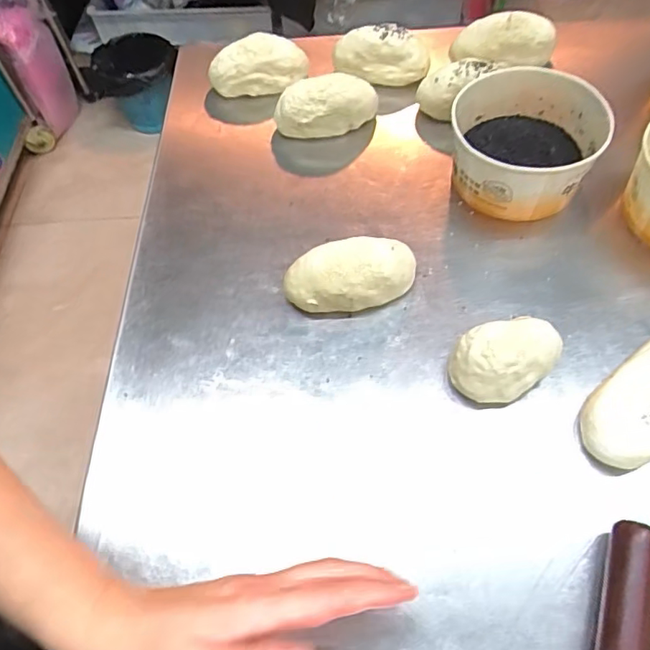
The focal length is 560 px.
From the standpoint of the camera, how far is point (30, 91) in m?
1.803

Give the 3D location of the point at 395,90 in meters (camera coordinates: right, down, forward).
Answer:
(0.077, -0.255, 0.608)

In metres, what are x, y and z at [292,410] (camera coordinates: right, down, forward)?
(-0.025, 0.066, 0.431)

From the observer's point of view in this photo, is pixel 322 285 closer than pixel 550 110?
Yes

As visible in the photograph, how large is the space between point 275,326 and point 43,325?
53.15 inches

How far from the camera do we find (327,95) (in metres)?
0.528

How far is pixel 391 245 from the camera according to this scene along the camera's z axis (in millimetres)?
445

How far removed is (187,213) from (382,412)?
0.272m

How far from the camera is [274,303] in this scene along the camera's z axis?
18.57 inches

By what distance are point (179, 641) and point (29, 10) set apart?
2048 mm

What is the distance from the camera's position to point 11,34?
1727mm

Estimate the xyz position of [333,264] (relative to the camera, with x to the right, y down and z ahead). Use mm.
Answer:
(7, -47, 432)

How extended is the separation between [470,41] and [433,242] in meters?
0.237

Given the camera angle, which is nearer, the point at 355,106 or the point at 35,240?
the point at 355,106

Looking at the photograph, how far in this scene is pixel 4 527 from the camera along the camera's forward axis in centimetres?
27.6

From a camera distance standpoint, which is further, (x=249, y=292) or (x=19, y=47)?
(x=19, y=47)

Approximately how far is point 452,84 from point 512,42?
95mm

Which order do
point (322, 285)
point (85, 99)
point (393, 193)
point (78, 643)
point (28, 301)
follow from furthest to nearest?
point (85, 99), point (28, 301), point (393, 193), point (322, 285), point (78, 643)

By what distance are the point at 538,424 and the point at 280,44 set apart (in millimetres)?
445

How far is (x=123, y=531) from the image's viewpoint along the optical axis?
421 mm

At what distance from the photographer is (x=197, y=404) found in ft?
1.436

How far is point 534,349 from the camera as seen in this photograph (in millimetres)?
385

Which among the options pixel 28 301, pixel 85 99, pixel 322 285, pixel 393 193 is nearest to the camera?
pixel 322 285
